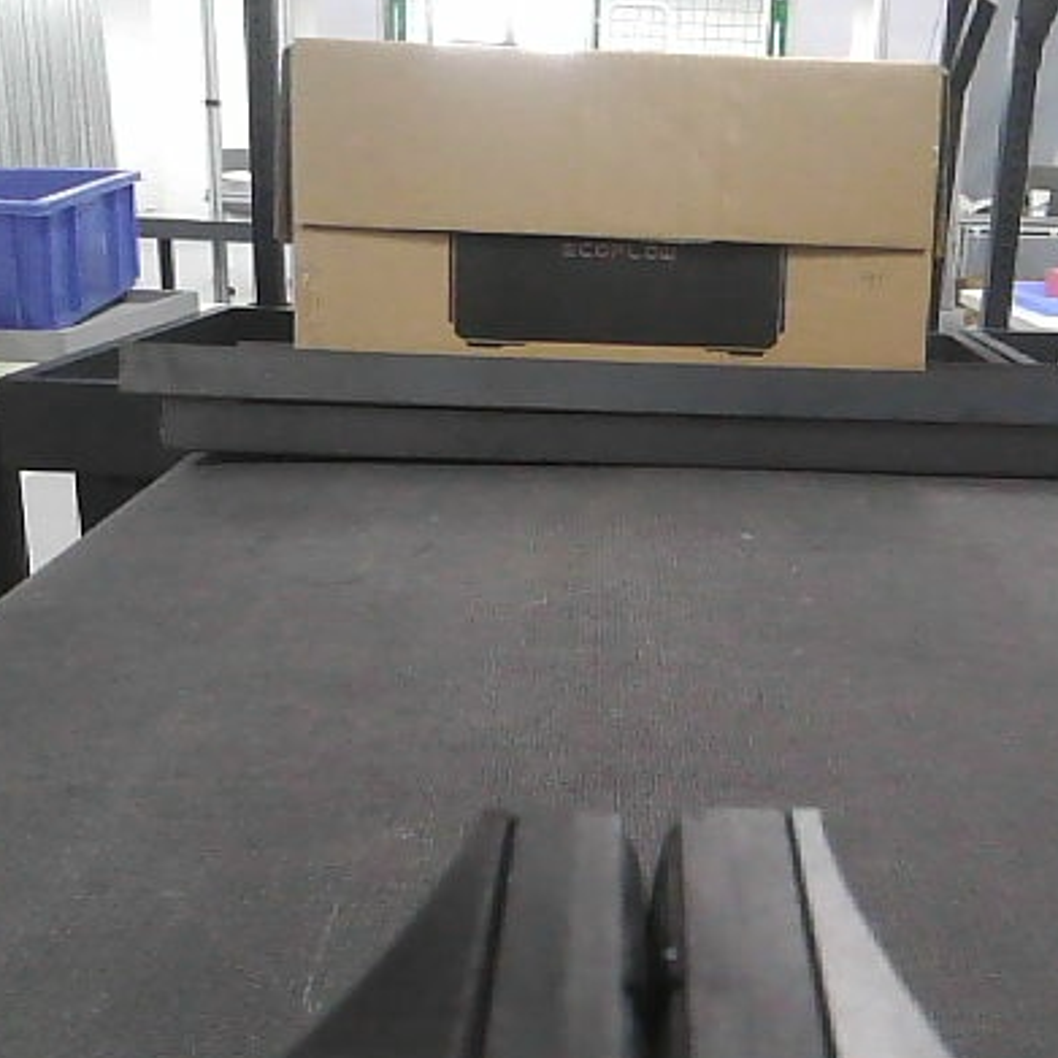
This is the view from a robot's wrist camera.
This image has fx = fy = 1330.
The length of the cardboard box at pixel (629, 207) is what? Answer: 0.439 meters
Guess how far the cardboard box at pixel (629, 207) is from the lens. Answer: 0.910 meters
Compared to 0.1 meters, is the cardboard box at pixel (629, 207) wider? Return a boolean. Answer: true
